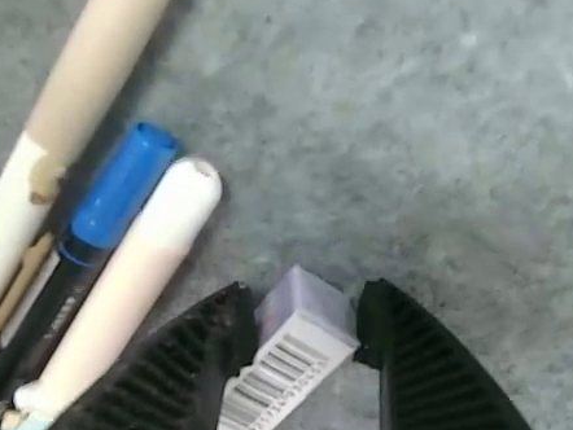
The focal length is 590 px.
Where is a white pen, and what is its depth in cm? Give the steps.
Position in the image: (135, 288)
Endpoints: (83, 306), (129, 337)
Span in pixels = √((129 − 83)² + (337 − 306)²) = 55 px
Actual span ≈ 1.2 cm
Distance = focal length × actual span / span in pixels = 590 × 1.2 / 55 = 12.9 cm
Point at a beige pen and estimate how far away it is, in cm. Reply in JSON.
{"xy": [83, 93], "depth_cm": 10.4}
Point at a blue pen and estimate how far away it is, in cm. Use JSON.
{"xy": [101, 201], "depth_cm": 11.4}
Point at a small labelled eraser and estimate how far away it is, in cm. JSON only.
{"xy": [283, 358], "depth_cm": 12.4}
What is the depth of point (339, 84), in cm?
10.8
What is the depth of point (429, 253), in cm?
12.3
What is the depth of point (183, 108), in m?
0.112
